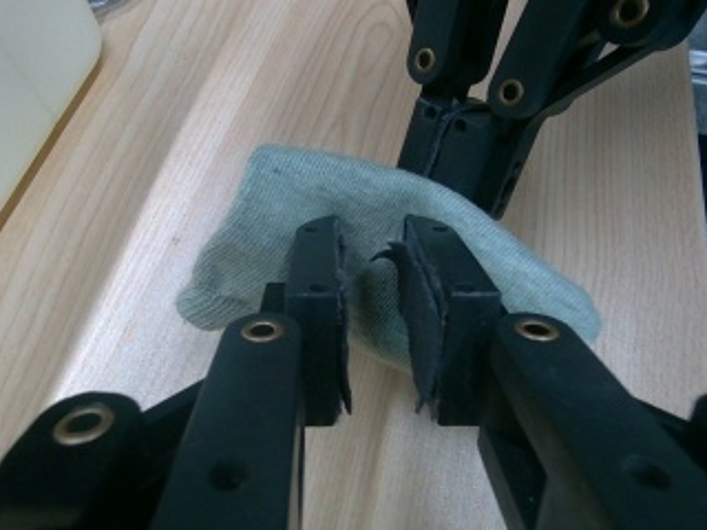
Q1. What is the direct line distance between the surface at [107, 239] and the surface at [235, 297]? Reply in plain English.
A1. 73 mm or so.

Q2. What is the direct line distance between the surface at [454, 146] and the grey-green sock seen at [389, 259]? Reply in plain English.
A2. 28 mm or so.

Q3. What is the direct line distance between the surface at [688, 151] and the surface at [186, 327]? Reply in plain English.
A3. 171 mm or so.

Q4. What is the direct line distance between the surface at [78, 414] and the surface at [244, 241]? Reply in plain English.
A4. 45 mm or so.

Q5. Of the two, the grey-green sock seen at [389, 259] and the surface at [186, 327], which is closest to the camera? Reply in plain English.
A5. The grey-green sock seen at [389, 259], it seems.

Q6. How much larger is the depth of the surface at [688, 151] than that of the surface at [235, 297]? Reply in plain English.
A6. It's 59 mm deeper.

